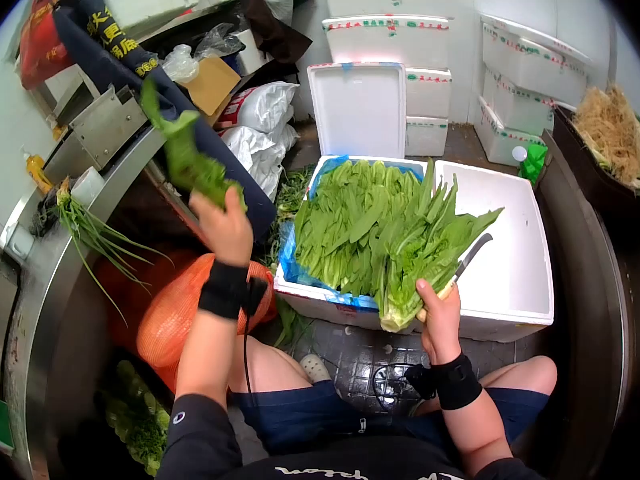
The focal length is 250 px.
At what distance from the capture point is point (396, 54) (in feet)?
2.71

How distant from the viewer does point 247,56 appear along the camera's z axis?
0.93 m

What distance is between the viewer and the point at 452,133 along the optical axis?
1440mm

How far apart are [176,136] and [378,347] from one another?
2.877 feet

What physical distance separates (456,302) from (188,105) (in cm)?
73.5

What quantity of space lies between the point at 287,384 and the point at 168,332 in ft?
1.07

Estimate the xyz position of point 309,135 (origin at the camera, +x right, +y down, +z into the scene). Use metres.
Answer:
(-0.070, -0.725, 1.603)

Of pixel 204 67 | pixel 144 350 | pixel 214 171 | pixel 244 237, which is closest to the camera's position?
pixel 214 171

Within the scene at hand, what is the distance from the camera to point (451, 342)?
12.23 inches

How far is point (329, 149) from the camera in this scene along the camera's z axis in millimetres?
1266

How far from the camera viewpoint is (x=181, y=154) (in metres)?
0.23

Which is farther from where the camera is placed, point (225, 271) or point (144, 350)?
point (144, 350)

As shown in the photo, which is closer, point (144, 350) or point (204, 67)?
point (144, 350)

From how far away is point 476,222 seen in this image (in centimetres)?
41.8

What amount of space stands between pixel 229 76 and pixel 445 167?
33.86 inches

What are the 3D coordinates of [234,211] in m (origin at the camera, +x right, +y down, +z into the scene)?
(-0.119, -0.040, 0.329)

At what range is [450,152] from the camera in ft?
4.35

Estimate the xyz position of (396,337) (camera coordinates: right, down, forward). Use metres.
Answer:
(0.293, 0.366, 0.848)

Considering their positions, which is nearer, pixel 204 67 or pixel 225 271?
pixel 225 271

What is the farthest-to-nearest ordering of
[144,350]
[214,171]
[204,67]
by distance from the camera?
1. [204,67]
2. [144,350]
3. [214,171]

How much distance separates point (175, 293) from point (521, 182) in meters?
1.28

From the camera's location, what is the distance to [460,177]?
85.7 centimetres

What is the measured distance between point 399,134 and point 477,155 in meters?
0.64
